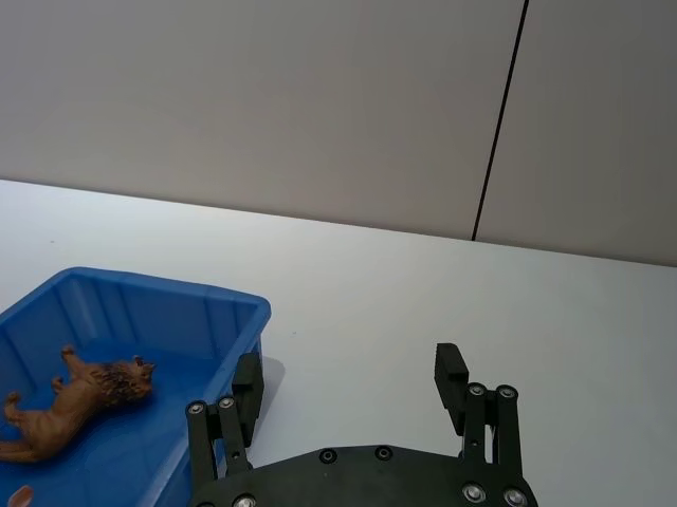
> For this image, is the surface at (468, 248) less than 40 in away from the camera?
yes
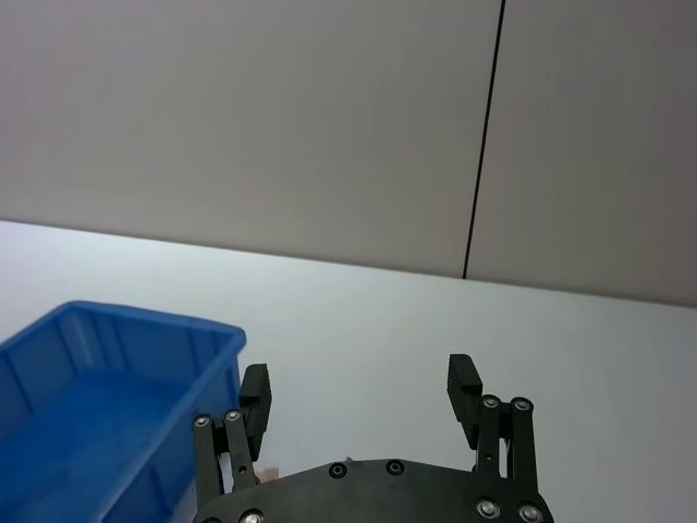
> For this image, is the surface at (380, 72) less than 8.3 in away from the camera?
no
